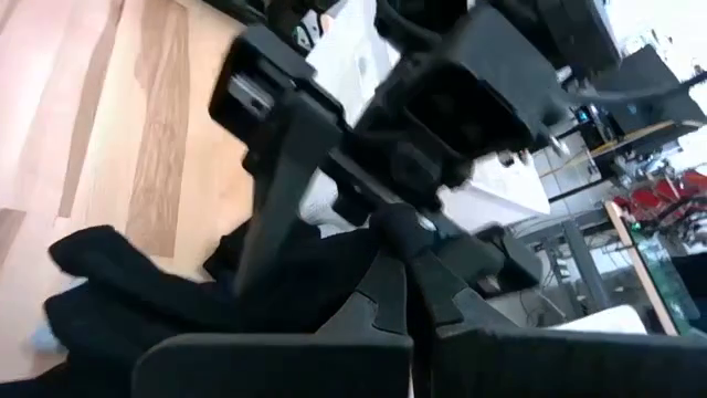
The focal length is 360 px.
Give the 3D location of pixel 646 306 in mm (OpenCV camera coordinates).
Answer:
(2212, 819, 2724)

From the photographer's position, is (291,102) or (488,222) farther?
(488,222)

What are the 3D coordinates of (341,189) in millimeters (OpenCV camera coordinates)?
(-9, -6, 191)

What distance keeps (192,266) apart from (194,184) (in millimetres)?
99

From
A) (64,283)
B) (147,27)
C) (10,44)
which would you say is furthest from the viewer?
(147,27)

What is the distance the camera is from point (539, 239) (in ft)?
10.913

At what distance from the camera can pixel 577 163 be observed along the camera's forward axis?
335.3 cm

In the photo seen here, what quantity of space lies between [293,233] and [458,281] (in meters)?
0.079

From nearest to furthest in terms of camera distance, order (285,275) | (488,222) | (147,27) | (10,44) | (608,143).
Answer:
(285,275) < (10,44) < (147,27) < (488,222) < (608,143)

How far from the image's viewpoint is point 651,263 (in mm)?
2714

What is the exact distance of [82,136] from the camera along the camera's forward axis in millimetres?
349

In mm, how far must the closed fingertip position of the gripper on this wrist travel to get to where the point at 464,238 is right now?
68

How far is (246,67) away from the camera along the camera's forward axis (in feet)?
0.497

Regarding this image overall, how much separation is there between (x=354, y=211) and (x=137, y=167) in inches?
11.56

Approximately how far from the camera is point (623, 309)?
488 millimetres

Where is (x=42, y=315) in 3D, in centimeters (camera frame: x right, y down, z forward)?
(-24.9, 9.0, 27.8)

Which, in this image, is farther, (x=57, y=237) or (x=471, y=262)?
(x=57, y=237)

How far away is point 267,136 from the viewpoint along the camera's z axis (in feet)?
0.528

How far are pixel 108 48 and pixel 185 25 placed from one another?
12.4 centimetres

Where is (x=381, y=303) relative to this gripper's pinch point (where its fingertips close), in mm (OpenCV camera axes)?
(-6, 2, -39)

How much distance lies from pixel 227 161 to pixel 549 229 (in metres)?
3.406

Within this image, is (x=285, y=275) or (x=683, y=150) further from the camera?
(x=683, y=150)

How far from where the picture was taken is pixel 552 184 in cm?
347.8

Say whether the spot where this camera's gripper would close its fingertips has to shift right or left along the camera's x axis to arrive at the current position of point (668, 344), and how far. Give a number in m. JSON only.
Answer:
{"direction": "right", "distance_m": 0.020}

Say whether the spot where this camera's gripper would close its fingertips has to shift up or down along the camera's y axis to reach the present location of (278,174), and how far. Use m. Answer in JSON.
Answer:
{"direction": "up", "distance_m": 0.029}

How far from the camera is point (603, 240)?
308.9 centimetres

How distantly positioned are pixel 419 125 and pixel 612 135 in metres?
3.611
